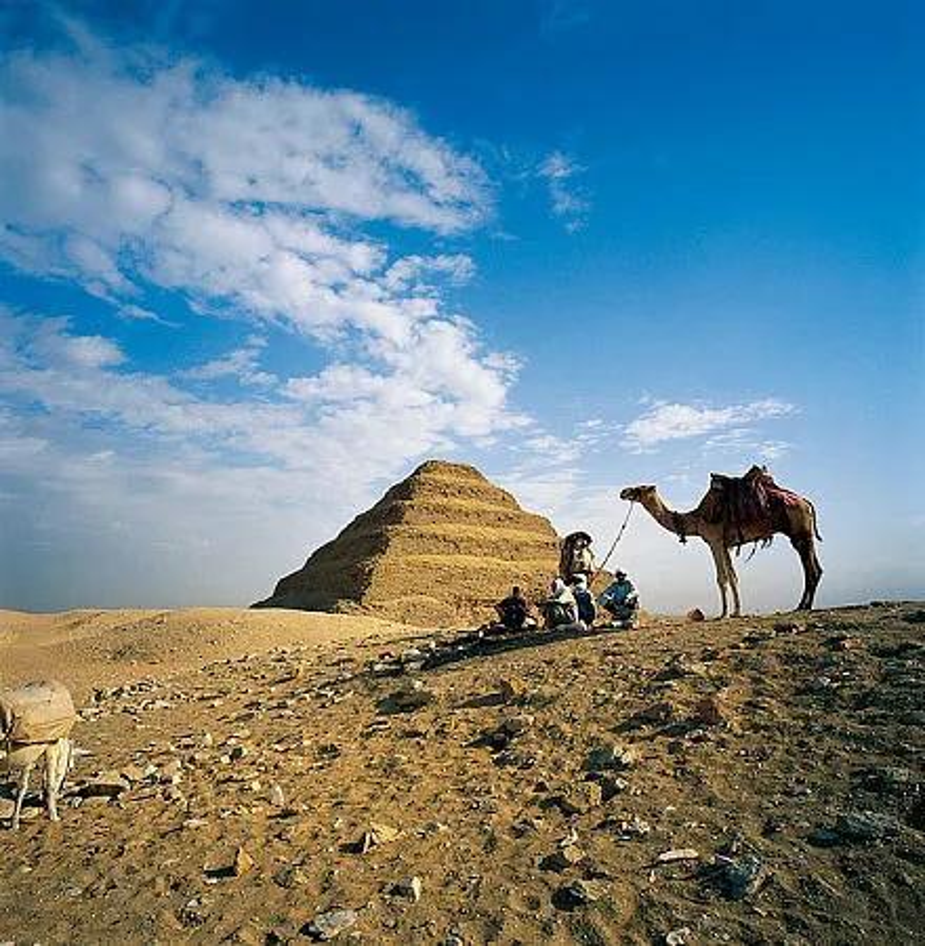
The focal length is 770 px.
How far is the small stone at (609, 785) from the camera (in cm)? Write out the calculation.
Edges: (599, 795), (628, 779)
True size: about 25.4 cm
Size in the image = sqrt((628 - 599)^2 + (795 - 779)^2) = 33 px
Distance from the camera = focal length * true size / size in the image = 770 * 25.4 / 33 = 592.7 cm
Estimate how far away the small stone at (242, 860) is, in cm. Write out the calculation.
Edges: (241, 846), (241, 877)
True size: about 20.7 cm
Size in the image = 877 - 846 = 31 px
Distance from the camera = focal length * true size / size in the image = 770 * 20.7 / 31 = 514.2 cm
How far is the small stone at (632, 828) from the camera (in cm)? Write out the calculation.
Edges: (617, 828), (651, 828)
True size: about 22.0 cm
Size in the image = 651 - 617 = 34 px
Distance from the camera = focal length * true size / size in the image = 770 * 22.0 / 34 = 498.2 cm
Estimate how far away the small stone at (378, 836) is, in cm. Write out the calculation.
Edges: (356, 851), (399, 832)
True size: about 33.5 cm
Size in the image = sqrt((399 - 356)^2 + (851 - 832)^2) = 47 px
Distance from the camera = focal length * true size / size in the image = 770 * 33.5 / 47 = 548.8 cm
